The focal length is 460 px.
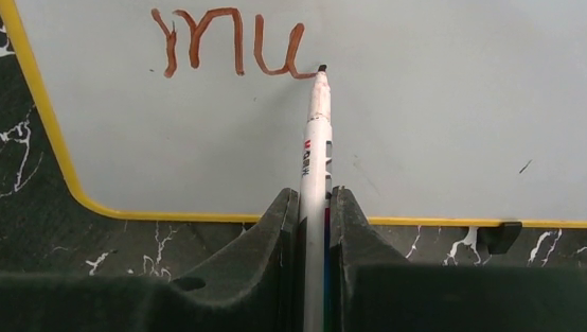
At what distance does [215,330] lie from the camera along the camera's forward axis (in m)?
0.048

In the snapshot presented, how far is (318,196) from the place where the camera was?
13.9 centimetres

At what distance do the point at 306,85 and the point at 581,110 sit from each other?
141 mm

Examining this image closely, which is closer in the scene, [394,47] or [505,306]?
[505,306]

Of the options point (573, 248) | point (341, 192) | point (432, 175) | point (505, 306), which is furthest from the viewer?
point (573, 248)

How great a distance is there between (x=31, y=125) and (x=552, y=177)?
1.018 feet

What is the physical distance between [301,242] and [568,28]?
15.1cm

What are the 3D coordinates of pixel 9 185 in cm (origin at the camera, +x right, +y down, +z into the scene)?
(-16.4, 1.1, 28.3)

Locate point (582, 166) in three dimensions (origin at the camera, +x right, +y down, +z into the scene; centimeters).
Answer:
(16.7, 0.0, 25.0)

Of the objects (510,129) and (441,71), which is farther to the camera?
(510,129)

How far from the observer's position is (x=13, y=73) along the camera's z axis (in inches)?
11.35

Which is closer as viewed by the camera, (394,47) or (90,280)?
(90,280)

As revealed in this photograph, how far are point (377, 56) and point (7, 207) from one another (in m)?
0.230

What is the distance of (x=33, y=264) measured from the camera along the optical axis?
0.281 m

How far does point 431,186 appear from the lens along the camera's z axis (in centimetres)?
25.9

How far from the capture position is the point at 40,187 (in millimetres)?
285

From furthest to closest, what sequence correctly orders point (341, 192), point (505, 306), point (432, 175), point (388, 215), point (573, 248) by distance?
1. point (573, 248)
2. point (388, 215)
3. point (432, 175)
4. point (341, 192)
5. point (505, 306)

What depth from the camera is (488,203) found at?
0.890 ft

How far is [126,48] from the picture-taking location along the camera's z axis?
0.190 meters

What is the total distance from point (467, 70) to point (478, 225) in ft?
0.417

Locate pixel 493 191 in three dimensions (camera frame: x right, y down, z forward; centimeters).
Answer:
(11.9, 1.5, 26.3)

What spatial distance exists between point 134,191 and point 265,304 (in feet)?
0.652

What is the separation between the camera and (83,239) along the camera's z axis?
0.286 meters
